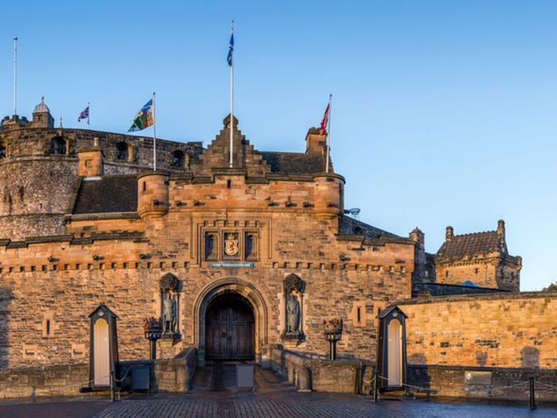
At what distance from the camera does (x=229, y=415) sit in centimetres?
2112

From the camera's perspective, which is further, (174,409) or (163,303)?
(163,303)

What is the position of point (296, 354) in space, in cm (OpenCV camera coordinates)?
(58, 471, 3237)

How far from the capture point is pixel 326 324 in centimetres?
2968

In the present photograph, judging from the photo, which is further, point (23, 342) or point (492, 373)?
point (23, 342)

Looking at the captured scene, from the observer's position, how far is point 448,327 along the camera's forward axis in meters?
38.4

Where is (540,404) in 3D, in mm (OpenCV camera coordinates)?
(6473, 4845, 24624)

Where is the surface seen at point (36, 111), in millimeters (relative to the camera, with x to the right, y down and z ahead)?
(-16357, -6575, 68079)

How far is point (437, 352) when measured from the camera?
3868cm

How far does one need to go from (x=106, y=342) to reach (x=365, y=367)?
6.99 metres

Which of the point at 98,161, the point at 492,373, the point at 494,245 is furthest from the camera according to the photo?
the point at 494,245

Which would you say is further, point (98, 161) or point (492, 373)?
point (98, 161)

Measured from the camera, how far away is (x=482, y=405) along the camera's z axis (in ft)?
79.4

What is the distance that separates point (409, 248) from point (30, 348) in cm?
1560

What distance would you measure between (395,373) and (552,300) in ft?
38.7

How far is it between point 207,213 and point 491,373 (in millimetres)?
16075

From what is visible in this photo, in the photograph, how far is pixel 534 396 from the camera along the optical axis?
78.8 ft

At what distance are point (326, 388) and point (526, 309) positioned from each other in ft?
39.9

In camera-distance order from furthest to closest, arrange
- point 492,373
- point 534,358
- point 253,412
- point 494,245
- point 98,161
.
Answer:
point 494,245 → point 98,161 → point 534,358 → point 492,373 → point 253,412

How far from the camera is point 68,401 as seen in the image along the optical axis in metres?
25.1

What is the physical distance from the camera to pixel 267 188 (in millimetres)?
39395

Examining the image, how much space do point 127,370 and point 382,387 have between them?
693 centimetres

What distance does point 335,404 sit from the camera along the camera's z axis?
23.4 m
